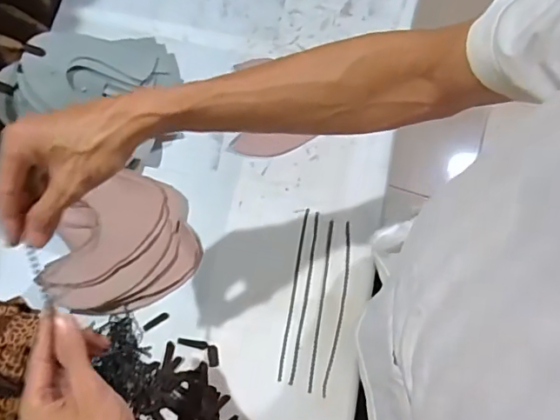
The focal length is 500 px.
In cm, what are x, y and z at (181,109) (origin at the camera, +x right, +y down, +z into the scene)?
(-7.4, -7.6, 37.9)

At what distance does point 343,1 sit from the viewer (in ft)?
2.737

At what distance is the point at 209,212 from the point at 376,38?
0.406 m

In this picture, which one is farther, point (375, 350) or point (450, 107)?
point (375, 350)

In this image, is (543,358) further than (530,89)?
No

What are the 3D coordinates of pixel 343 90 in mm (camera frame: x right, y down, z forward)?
(49, -93, 390)

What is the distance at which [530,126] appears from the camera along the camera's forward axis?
12.51 inches

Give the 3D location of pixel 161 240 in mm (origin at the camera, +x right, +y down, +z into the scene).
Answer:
(-167, 43, 708)

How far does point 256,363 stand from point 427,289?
0.323m

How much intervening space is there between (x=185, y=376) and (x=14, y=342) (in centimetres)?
21.5

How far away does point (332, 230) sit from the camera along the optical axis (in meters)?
0.714

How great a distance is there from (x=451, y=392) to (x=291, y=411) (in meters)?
0.329

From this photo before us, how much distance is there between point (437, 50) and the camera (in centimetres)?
38.1

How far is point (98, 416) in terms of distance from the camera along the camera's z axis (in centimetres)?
38.7

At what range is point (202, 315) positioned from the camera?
688 mm

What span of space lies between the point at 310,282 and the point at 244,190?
0.166m

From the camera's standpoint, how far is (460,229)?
386 mm

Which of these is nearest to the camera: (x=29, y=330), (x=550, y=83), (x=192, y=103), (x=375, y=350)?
(x=550, y=83)

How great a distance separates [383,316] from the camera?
567mm

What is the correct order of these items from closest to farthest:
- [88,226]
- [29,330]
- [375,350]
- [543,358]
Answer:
[543,358] < [375,350] < [29,330] < [88,226]

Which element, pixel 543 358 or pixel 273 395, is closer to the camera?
pixel 543 358

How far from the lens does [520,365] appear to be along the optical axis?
11.03 inches

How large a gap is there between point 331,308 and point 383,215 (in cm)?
15.2
